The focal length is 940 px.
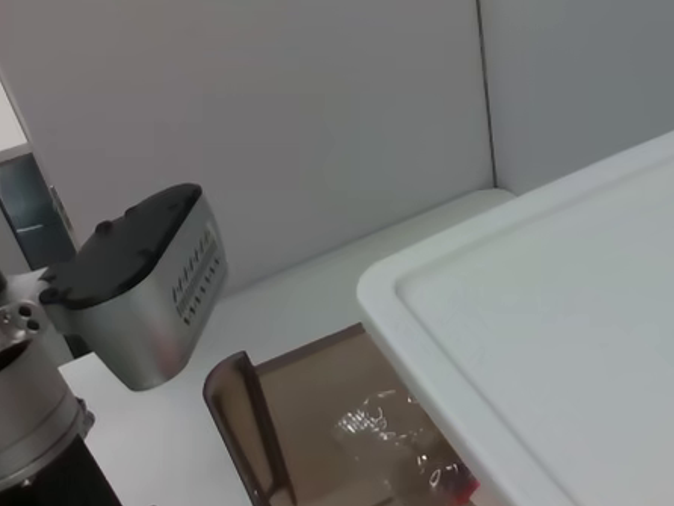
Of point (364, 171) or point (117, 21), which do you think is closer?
point (117, 21)

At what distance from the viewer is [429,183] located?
2.888 ft

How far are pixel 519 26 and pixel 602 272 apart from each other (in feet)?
1.451

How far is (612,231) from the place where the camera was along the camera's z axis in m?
0.374

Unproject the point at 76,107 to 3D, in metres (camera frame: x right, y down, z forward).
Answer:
(-0.200, -0.112, 0.711)

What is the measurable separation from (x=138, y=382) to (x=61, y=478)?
77mm

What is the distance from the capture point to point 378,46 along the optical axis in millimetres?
770

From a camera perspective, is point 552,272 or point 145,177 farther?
point 145,177

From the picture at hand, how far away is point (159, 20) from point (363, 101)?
0.630 feet

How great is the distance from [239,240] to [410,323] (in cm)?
51.2

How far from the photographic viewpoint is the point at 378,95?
80.0cm

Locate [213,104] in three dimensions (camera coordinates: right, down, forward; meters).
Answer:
(-0.099, -0.120, 0.751)

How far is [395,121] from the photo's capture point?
0.822 m

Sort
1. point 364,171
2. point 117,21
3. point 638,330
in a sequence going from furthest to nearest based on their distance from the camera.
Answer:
point 364,171 → point 117,21 → point 638,330

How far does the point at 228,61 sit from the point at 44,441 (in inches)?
17.02

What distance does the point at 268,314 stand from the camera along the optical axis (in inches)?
31.92

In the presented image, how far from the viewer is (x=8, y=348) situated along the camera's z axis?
0.349 meters

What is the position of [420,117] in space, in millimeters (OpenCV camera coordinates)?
(73, -119, 829)

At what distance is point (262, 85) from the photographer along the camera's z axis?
75.6 centimetres

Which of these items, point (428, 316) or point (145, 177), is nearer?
point (428, 316)

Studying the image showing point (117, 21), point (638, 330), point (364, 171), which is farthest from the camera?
point (364, 171)

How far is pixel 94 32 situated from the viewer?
0.681m

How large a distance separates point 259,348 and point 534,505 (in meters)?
0.522
